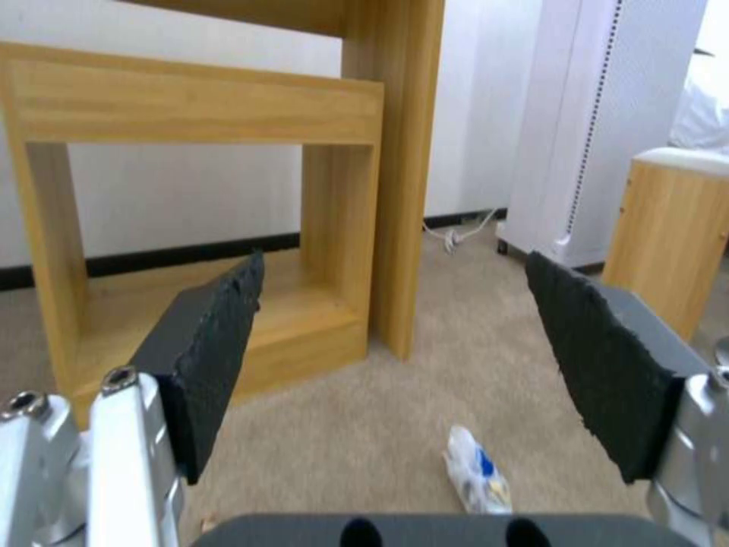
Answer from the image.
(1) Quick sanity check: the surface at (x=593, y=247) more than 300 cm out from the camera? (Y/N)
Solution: N
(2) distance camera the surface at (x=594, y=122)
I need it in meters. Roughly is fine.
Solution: That's 1.17 m.
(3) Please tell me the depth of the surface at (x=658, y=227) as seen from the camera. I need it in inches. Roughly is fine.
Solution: That's 35 in.
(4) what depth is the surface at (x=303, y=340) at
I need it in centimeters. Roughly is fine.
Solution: Maybe 81 cm.
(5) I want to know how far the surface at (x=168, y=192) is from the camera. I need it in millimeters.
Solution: The depth is 1158 mm.
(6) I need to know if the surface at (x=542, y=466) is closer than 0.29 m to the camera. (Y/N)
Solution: N
